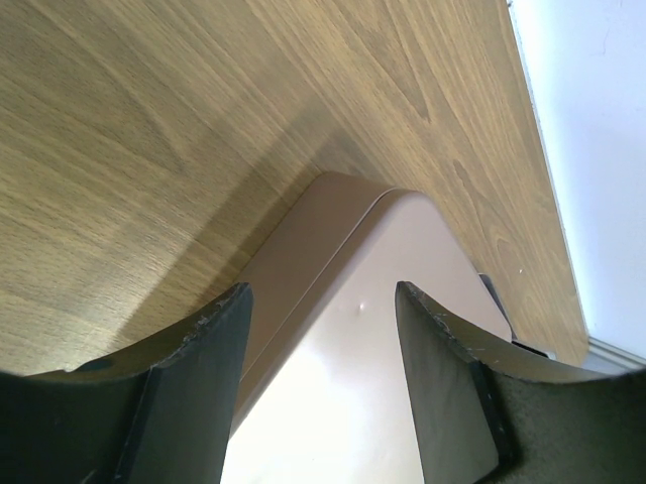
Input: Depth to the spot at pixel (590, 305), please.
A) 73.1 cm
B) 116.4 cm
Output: A
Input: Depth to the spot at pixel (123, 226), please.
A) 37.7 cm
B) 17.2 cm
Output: B
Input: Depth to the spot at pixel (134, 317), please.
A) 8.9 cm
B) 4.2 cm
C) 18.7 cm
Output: C
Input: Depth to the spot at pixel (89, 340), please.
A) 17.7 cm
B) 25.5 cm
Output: A
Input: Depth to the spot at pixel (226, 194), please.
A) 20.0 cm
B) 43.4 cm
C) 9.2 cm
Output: A
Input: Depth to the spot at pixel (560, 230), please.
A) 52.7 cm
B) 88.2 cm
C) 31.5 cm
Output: A
